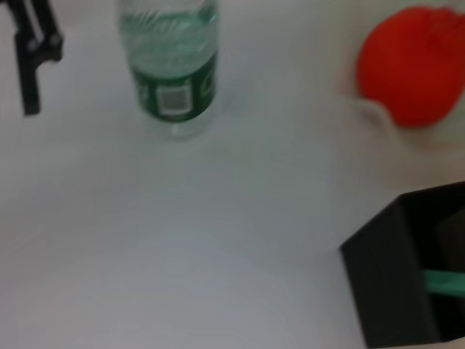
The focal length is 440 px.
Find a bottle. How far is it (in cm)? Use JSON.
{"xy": [170, 35], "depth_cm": 24.3}
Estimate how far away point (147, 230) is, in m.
0.321
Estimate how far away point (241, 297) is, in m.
0.307
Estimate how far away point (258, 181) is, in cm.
33.8
